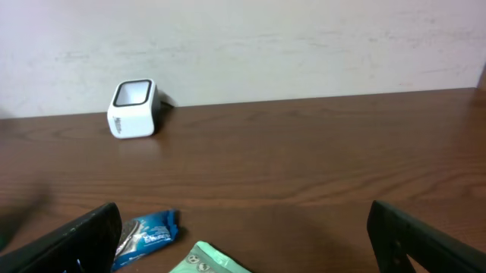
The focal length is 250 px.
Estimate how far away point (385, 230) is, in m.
0.085
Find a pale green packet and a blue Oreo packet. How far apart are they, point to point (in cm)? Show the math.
Pale green packet: pixel (205, 260), depth ≈ 24.6 cm
Blue Oreo packet: pixel (149, 231), depth ≈ 26.6 cm
Offset across the image ≈ 6.7 cm
Depth offset = 26.6 - 24.6 = 2.0 cm
Total distance = √(offset across the image² + depth offset²) = √(6.7² + 2.0²) = 7.0 cm
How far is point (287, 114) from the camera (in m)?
0.549
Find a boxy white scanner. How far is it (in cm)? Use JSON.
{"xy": [134, 109], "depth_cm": 48.2}
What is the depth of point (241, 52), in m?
0.565
